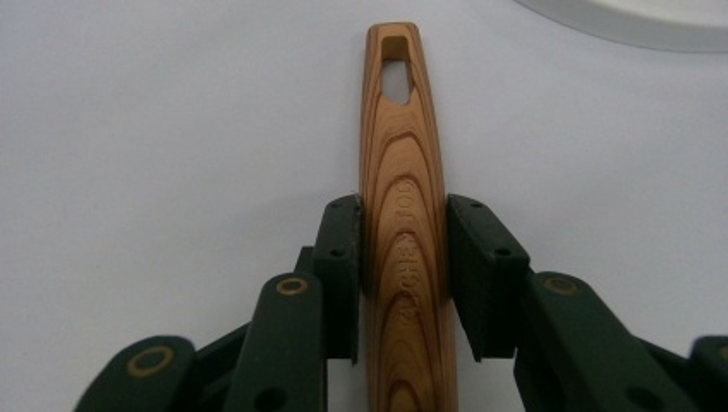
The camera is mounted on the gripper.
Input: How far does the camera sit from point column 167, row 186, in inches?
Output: 4.5
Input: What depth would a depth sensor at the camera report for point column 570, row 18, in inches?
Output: 4.7
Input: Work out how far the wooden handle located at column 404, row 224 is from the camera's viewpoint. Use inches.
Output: 3.5
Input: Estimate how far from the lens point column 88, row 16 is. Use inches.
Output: 4.9
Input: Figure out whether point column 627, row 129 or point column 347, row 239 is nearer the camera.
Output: point column 347, row 239
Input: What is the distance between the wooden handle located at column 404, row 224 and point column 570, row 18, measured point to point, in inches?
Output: 3.6
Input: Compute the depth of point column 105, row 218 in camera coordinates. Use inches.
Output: 4.5
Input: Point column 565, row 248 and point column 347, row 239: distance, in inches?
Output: 2.8
